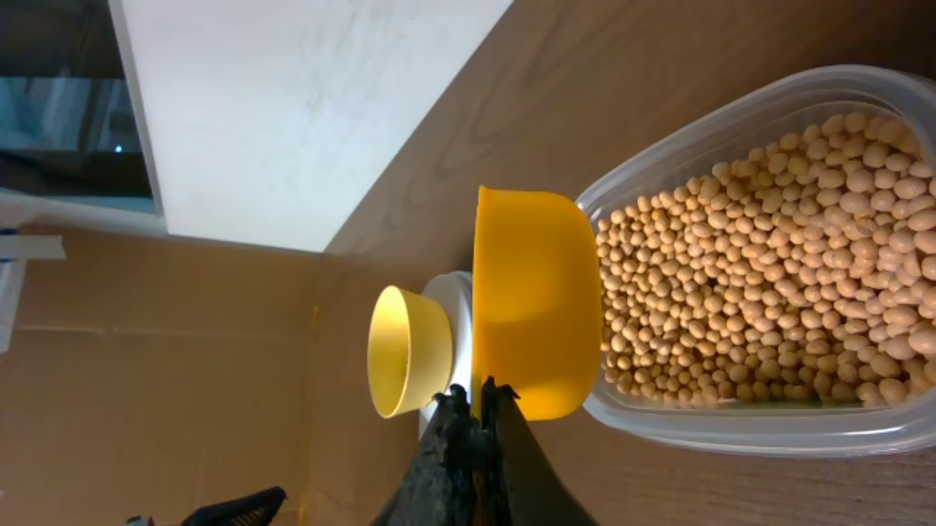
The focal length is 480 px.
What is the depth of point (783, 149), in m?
0.173
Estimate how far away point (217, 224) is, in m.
1.036
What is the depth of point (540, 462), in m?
0.067
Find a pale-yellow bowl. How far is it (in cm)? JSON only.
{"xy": [411, 330], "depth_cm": 39.0}
